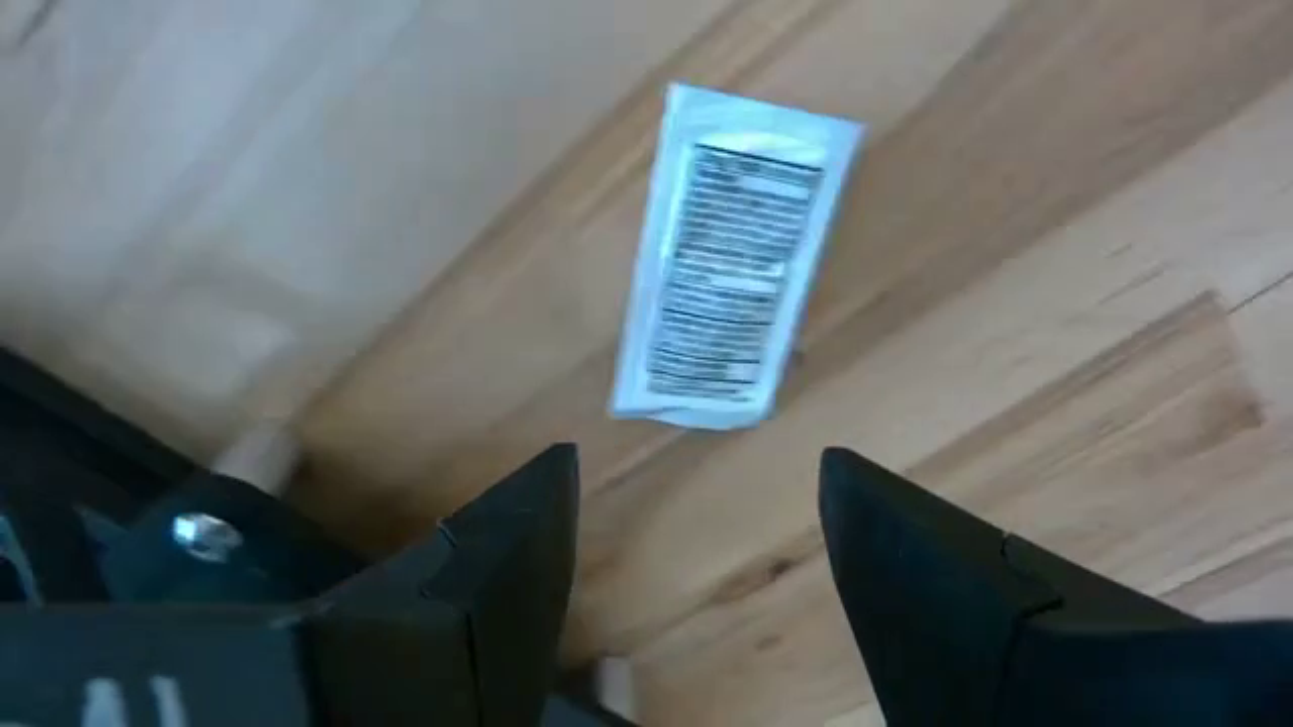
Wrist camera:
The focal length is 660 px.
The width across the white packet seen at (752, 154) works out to 1.3 inches.
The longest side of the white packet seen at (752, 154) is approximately 2.4 inches.
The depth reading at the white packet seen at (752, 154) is 4.2 inches.
